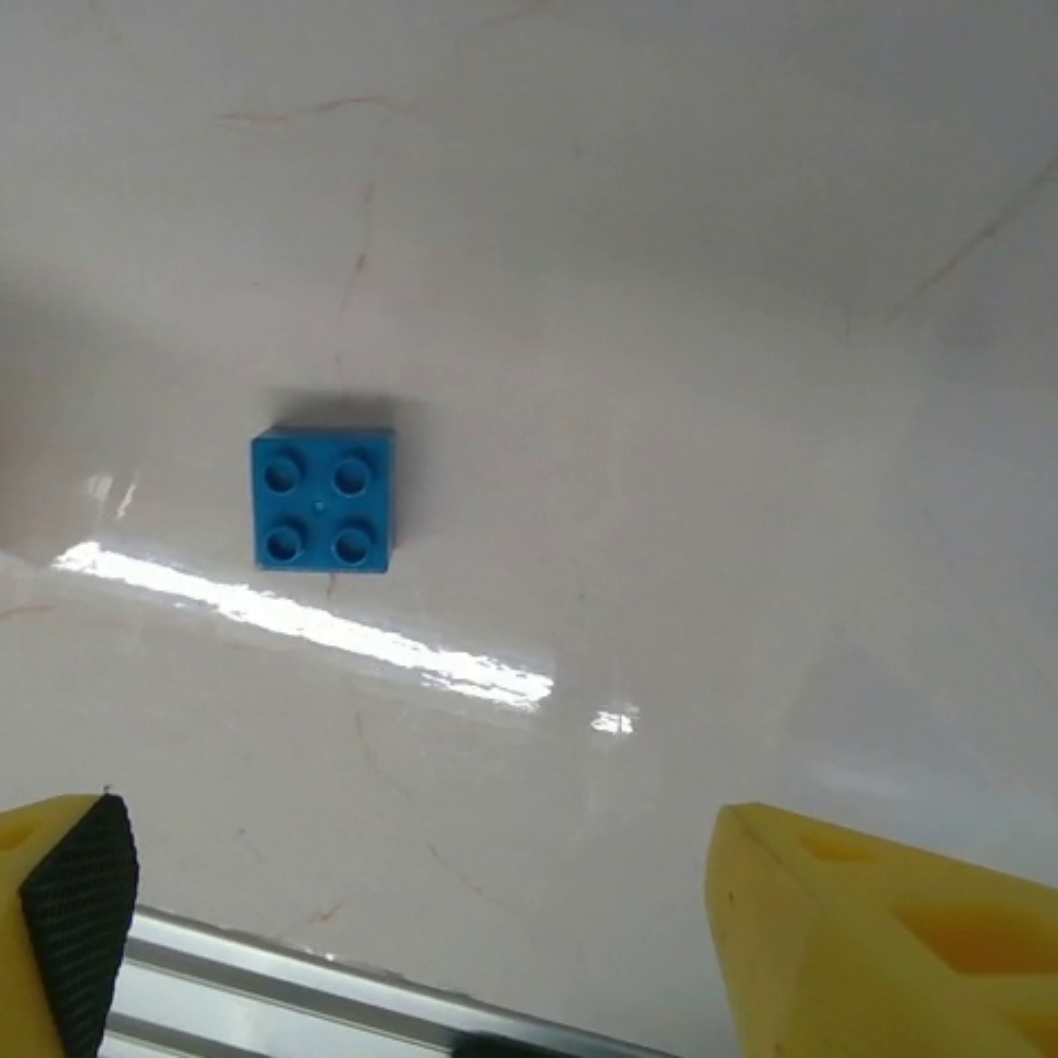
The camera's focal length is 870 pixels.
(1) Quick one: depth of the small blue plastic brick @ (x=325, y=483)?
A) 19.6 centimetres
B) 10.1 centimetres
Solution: A)
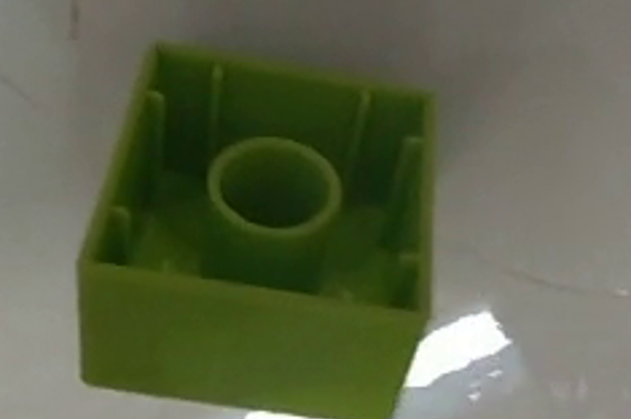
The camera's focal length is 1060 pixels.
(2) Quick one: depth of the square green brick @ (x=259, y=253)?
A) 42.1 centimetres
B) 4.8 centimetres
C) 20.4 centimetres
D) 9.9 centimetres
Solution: D)
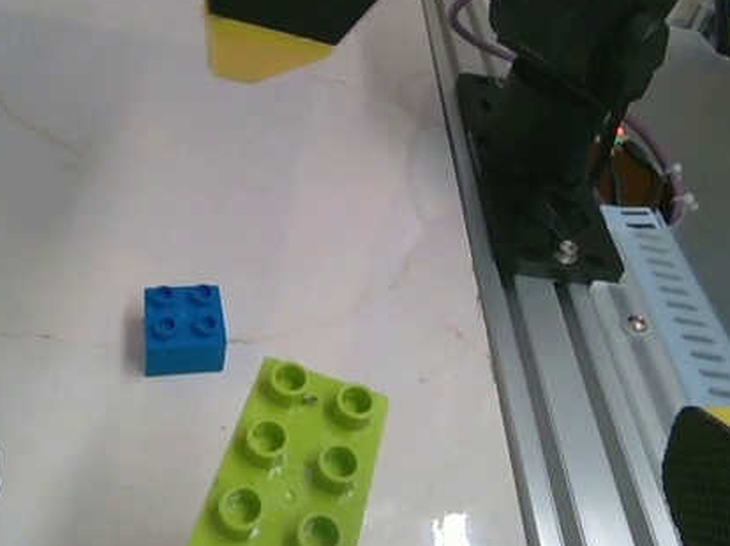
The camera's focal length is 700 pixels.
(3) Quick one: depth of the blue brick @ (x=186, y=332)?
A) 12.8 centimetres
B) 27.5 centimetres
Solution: B)
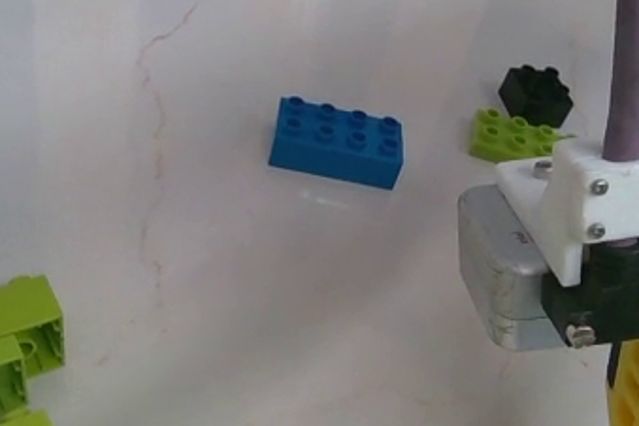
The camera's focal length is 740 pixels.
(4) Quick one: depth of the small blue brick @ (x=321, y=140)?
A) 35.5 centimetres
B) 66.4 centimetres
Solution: A)
